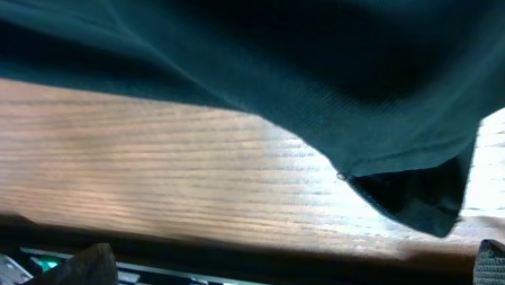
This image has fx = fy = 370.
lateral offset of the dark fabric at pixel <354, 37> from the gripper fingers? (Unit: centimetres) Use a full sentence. The arm's lateral step to align the jaws with the dark fabric at pixel <354, 37> is 1.8 centimetres to the right.
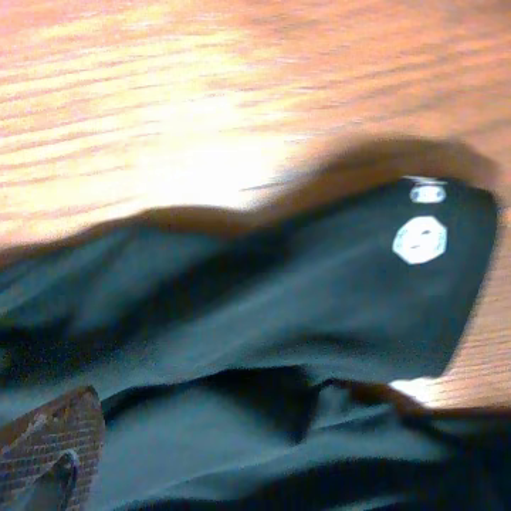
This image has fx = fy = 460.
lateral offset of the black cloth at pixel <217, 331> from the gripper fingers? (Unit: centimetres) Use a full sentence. The arm's lateral step to align the jaws with the black cloth at pixel <217, 331> is 4.5 centimetres to the left.
